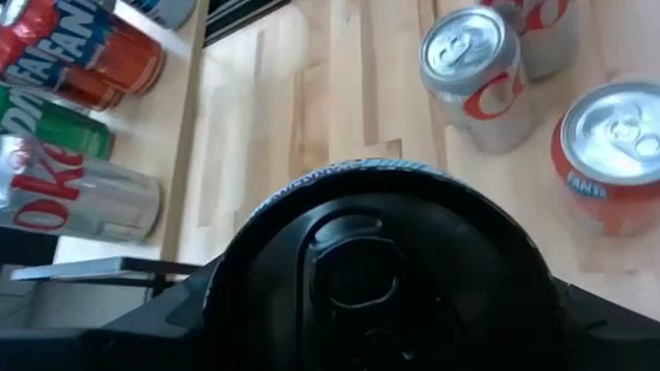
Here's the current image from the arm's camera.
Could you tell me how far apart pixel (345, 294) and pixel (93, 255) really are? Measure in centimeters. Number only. 39.4
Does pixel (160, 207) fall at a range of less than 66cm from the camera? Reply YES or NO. YES
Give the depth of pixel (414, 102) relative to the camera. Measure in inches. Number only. 15.4
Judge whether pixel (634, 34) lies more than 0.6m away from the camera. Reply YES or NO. NO
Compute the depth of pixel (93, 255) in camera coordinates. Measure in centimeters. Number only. 37.4
